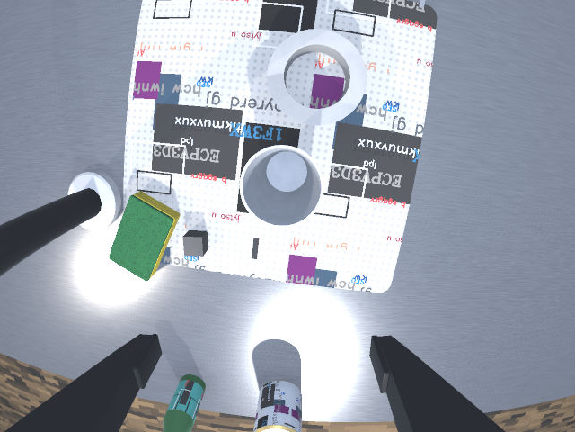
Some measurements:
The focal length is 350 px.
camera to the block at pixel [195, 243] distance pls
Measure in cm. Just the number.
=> 45.6
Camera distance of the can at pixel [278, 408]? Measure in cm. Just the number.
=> 47.7
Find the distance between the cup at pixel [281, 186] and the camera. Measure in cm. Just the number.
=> 45.4
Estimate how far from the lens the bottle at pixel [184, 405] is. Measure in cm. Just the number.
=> 48.1
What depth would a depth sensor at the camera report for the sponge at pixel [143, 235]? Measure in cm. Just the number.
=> 45.0
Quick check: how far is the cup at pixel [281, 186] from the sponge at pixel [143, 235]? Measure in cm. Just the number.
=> 20.1
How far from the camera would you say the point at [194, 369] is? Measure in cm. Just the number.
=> 54.9
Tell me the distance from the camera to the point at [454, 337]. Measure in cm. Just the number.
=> 51.2
